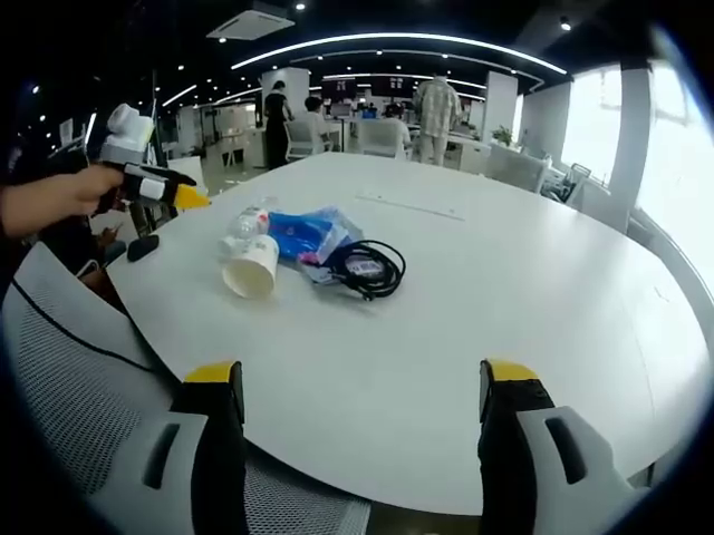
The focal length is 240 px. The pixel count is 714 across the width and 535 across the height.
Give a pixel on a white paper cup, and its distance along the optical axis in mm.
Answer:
(252, 268), 282 mm

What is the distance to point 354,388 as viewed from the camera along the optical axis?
208 millimetres

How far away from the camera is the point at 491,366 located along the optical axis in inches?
3.58

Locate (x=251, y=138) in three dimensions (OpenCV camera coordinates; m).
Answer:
(-2.141, -2.446, 3.815)

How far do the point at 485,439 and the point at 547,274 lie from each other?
44.8 cm

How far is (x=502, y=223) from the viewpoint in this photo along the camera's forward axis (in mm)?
540

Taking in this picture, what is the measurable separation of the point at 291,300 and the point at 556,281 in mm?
482

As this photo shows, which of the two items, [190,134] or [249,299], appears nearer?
[249,299]

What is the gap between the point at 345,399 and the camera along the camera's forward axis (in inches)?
7.76

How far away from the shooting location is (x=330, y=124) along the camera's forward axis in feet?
10.535

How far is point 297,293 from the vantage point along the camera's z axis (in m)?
0.315

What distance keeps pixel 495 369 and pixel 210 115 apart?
695.5 centimetres

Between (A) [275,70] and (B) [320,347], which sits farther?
(A) [275,70]

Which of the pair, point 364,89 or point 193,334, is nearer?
point 193,334

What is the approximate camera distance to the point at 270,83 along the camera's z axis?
4.297 m

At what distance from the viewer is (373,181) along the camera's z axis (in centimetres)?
75.6

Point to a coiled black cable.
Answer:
(369,271)

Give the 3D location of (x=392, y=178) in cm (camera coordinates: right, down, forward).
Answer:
(11.2, -29.7, 79.1)

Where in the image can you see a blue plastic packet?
(304,233)

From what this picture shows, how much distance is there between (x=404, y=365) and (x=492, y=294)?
190mm
